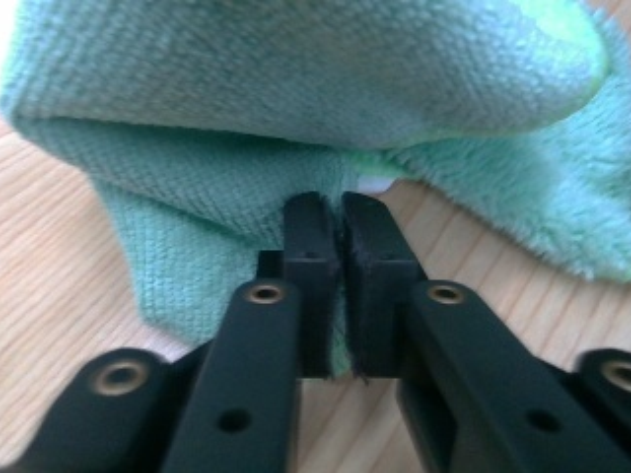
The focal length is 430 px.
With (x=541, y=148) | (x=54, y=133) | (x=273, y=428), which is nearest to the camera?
(x=273, y=428)

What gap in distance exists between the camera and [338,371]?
0.102 meters

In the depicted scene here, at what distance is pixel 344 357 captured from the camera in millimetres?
100

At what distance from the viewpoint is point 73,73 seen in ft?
0.212

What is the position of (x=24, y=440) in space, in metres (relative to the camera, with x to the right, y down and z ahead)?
(-0.067, 0.047, 0.096)

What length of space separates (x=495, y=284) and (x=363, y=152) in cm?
4.8

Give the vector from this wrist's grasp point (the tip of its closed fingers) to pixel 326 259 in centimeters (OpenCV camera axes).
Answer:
(0.0, 0.9, -3.1)

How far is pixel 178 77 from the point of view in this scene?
2.89 inches

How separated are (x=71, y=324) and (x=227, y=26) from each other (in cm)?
8.3

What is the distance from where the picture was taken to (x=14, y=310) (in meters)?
0.108

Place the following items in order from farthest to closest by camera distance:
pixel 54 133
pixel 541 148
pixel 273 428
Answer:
1. pixel 541 148
2. pixel 54 133
3. pixel 273 428

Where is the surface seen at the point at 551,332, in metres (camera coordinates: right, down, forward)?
(0.058, 0.024, 0.106)

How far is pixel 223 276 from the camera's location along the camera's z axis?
0.097m

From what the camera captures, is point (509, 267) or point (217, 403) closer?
point (217, 403)

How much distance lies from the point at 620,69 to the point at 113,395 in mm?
141

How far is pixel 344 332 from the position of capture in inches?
3.62

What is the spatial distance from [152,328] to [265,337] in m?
0.051

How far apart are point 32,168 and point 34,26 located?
3.08 inches

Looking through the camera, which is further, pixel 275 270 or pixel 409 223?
pixel 409 223

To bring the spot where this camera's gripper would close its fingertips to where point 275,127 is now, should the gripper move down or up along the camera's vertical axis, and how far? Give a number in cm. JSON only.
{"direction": "up", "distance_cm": 1.8}

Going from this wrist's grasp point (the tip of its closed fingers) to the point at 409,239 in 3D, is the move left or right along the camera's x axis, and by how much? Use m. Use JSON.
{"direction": "right", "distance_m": 0.023}

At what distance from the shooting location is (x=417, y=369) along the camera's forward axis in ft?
0.246

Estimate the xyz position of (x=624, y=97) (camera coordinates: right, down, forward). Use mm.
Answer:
(81, -37, 114)

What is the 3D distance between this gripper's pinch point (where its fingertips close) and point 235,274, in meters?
0.026

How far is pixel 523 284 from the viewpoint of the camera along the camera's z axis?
0.363 ft

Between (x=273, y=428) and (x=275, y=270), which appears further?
(x=275, y=270)
